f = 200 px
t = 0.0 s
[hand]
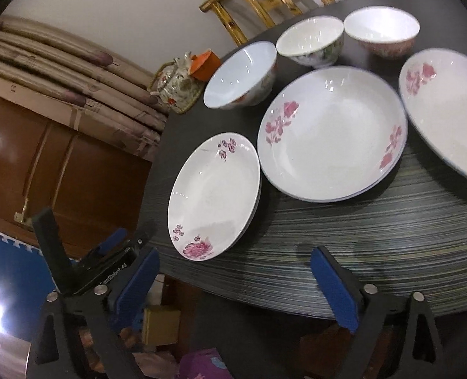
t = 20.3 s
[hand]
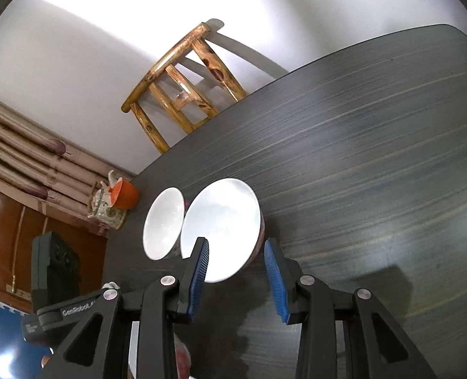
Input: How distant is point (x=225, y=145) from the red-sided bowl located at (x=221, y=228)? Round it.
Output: 16 centimetres
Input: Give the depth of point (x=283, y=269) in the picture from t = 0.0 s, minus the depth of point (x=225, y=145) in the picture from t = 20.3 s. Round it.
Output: -14 centimetres
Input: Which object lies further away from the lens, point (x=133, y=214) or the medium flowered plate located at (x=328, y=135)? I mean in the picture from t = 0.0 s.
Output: point (x=133, y=214)
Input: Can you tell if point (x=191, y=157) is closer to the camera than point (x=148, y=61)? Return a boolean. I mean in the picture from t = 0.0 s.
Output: true
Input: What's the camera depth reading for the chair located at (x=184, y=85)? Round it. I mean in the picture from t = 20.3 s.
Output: 46 centimetres
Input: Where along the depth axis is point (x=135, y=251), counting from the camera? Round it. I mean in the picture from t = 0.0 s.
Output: 18 centimetres
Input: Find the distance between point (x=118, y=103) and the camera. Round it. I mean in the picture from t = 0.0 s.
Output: 72 centimetres
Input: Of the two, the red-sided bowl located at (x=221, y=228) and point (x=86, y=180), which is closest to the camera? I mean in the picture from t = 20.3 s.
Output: the red-sided bowl located at (x=221, y=228)
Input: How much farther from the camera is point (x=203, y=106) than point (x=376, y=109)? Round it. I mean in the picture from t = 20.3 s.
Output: 33 centimetres
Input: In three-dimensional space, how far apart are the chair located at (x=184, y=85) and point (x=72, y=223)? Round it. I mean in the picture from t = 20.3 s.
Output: 95 centimetres
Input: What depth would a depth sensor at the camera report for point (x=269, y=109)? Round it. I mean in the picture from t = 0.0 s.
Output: 24 centimetres
